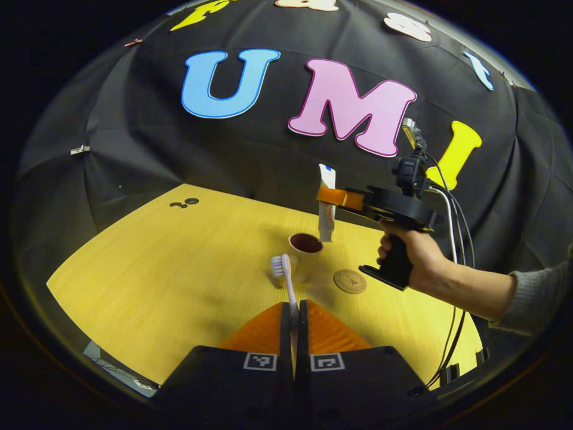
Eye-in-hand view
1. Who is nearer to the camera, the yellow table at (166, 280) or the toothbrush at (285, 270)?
the toothbrush
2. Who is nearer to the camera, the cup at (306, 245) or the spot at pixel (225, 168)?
the cup at (306, 245)
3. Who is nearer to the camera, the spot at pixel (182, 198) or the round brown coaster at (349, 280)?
the round brown coaster at (349, 280)
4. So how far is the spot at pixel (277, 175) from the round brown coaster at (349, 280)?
approx. 45.1 centimetres
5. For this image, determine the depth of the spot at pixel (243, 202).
approx. 70.0 centimetres
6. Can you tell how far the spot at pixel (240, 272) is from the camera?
approx. 39.5 centimetres
